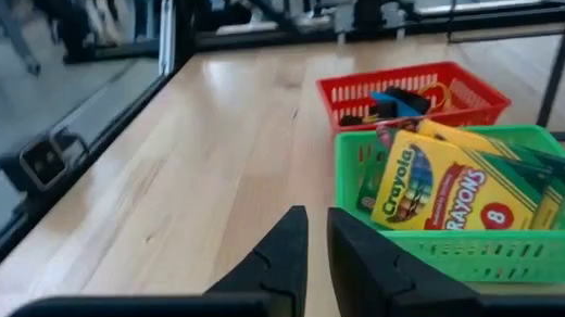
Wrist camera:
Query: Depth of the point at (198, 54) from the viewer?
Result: ~71.3 cm.
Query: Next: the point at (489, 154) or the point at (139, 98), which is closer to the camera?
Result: The point at (489, 154).
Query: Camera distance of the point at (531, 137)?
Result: ~25.3 cm.
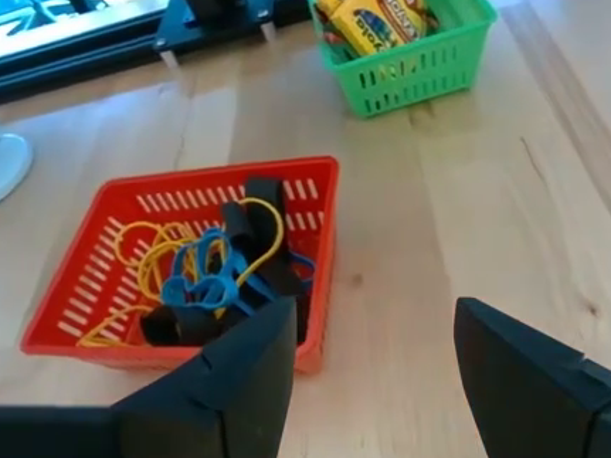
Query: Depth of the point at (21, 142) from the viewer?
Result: ~45.3 cm.
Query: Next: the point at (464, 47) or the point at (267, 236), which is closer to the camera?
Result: The point at (267, 236).
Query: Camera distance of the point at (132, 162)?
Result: ~39.9 cm.
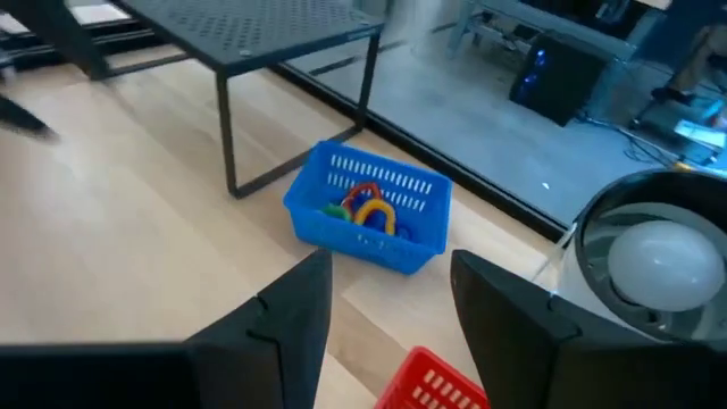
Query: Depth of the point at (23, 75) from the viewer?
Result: ~49.0 cm.
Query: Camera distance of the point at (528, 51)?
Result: ~267.1 cm.
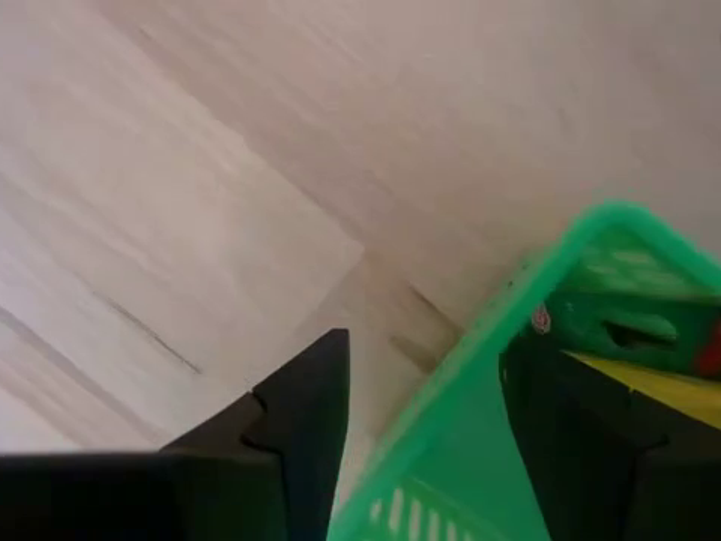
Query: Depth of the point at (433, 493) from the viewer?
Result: ~16.3 cm.
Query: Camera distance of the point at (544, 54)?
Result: ~13.3 cm.
